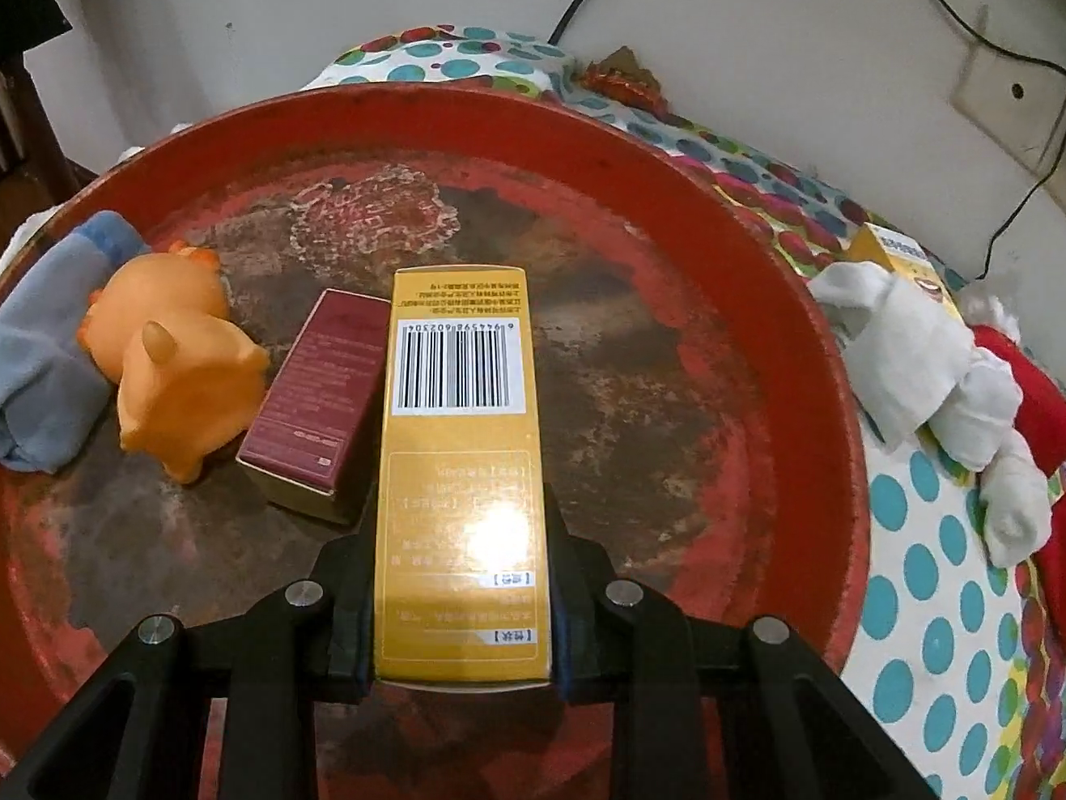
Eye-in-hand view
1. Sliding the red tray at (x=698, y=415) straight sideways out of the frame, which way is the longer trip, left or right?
left
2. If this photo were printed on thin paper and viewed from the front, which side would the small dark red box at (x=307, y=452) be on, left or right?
left
